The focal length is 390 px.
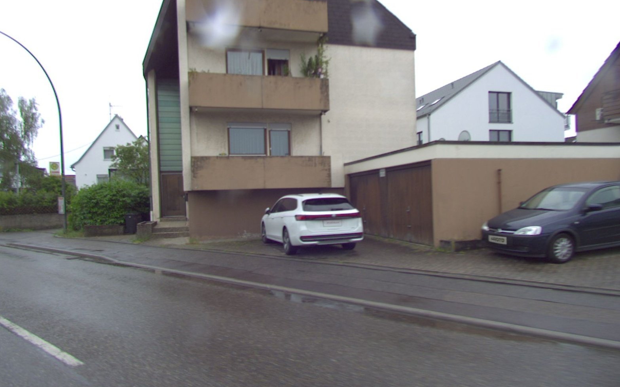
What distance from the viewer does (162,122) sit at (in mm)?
19096

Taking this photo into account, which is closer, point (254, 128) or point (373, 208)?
point (373, 208)

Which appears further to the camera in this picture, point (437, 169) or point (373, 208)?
point (373, 208)

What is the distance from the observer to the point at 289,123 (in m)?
14.8

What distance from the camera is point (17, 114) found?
41.6m

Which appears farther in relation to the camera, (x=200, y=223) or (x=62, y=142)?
(x=62, y=142)

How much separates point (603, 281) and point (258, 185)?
958 cm

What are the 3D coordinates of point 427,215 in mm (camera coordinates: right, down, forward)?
(3017, 547, 10298)

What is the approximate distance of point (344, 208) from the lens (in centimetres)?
929

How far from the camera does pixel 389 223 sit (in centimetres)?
1224

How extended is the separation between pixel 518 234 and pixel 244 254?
6.34 meters

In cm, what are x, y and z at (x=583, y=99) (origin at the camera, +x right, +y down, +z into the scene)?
(1206, -403, 1810)

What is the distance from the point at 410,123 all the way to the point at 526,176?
6387 mm

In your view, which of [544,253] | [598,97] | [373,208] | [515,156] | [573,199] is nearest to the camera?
[544,253]

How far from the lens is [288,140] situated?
50.0 ft

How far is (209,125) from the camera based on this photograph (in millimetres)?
13883

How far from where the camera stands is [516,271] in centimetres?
706

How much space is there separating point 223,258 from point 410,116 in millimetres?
9921

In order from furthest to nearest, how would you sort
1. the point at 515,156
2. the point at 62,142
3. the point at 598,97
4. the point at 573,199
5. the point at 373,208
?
the point at 62,142
the point at 598,97
the point at 373,208
the point at 515,156
the point at 573,199

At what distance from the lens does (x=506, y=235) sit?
795cm

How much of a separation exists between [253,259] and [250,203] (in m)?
4.96

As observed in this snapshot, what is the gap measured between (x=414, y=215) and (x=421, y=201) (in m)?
0.50

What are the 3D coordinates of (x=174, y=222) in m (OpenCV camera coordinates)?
(-6.38, 1.32, 18.25)
